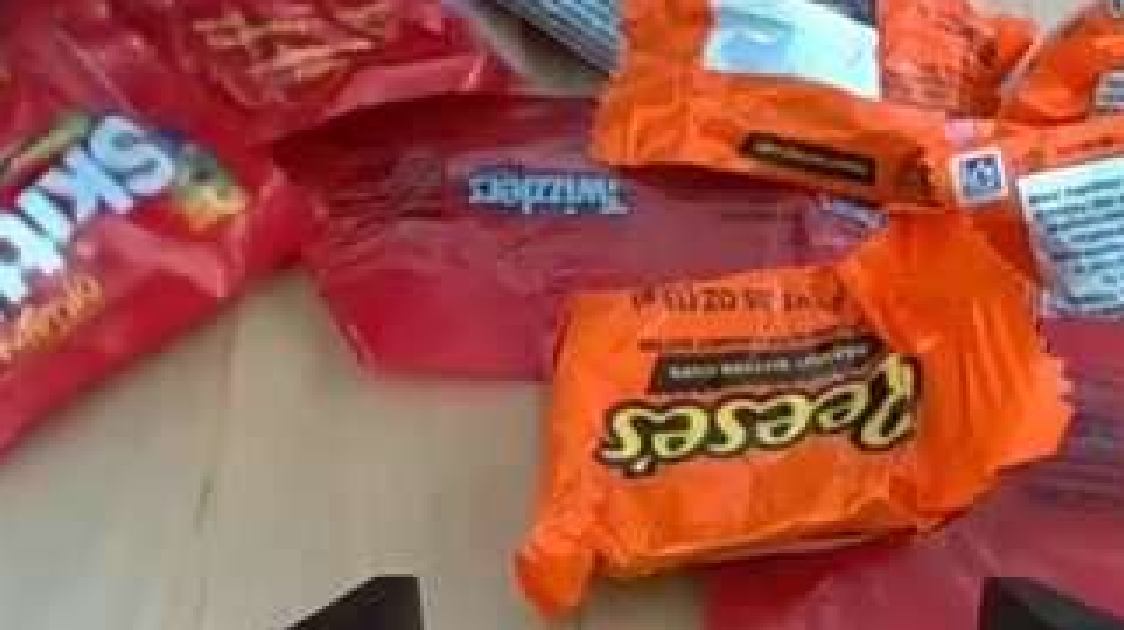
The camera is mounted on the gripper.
Question: How long do you think the orange packet at pixel column 782, row 439 is (inches)? Number only.
Answer: 2.6

Question: How far away does the orange packet at pixel column 782, row 439 sit from the point where this was shot (inches)? Number only.
Answer: 5.9

